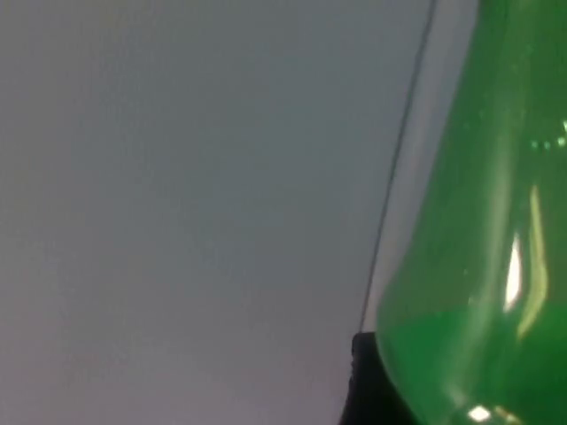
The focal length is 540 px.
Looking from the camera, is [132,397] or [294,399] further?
[294,399]

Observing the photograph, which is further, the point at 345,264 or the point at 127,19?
the point at 345,264

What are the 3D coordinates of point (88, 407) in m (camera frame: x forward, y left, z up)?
(0.473, 0.171, -0.160)

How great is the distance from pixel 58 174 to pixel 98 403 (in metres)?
0.224

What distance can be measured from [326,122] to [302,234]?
3.72 inches

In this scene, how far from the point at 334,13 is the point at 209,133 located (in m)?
0.109

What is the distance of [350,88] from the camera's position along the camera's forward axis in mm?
371

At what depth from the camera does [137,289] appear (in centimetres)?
41.9

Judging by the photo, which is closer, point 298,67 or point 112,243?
point 298,67

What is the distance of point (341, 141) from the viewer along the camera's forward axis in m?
0.392

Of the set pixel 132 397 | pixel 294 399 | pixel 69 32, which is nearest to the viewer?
pixel 69 32

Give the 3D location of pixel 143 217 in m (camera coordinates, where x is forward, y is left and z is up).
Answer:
(0.384, 0.102, 0.003)

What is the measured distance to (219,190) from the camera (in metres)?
0.388

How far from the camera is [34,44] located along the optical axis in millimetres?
305

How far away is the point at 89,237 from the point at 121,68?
0.124 meters

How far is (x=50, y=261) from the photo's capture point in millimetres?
386

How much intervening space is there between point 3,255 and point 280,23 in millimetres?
241

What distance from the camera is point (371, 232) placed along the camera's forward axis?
0.448 m

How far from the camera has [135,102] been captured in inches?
13.27

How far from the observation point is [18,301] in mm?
397

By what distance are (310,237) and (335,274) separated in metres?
0.049

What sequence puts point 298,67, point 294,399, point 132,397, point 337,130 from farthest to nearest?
1. point 294,399
2. point 132,397
3. point 337,130
4. point 298,67

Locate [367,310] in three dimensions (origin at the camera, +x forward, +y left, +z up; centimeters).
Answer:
(49.9, -7.4, -8.1)
